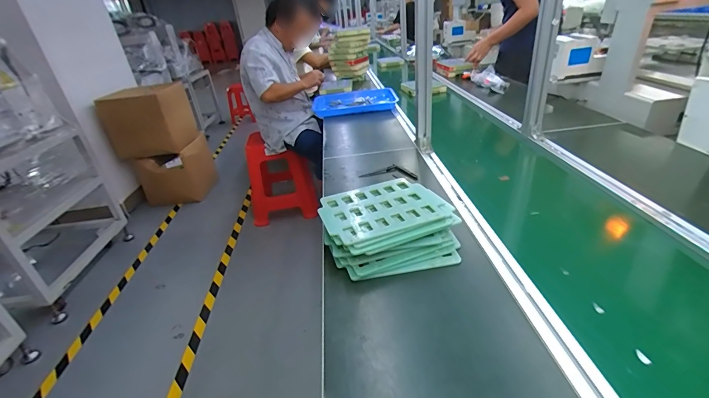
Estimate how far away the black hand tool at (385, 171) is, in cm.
95.0
